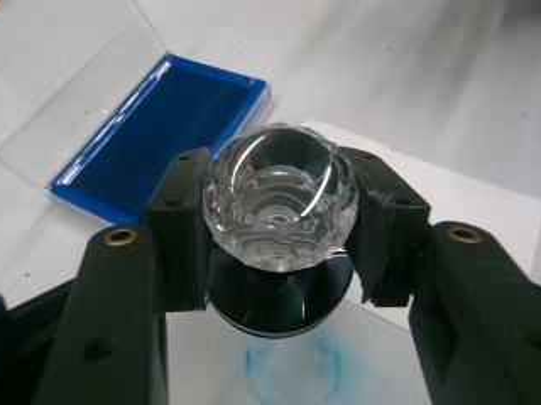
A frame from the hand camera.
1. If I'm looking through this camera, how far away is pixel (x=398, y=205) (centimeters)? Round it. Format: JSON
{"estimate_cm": 8}
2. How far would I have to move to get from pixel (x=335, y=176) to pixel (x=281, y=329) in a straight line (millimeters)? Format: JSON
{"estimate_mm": 48}
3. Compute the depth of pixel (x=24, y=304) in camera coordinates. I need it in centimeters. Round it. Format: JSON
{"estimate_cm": 7}
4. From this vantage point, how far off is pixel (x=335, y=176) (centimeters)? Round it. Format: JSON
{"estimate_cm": 10}
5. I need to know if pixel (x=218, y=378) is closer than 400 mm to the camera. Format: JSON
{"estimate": true}
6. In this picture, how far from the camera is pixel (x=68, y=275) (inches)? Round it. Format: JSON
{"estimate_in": 8}
